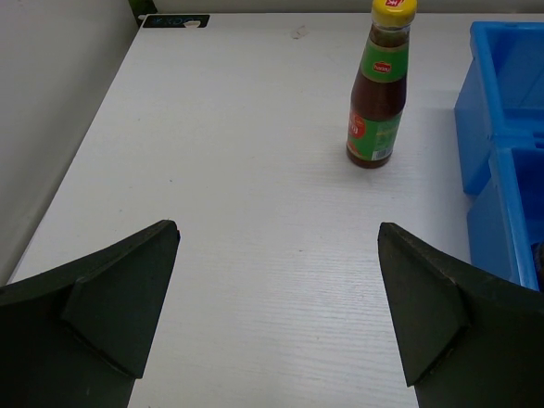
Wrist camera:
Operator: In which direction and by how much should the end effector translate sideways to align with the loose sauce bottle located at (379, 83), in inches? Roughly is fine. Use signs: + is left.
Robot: -3
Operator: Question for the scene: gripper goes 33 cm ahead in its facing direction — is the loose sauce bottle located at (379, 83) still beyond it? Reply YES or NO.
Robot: NO.
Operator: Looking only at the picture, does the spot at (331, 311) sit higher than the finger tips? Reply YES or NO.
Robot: NO.
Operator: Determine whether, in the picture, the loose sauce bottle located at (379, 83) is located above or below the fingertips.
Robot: Above.
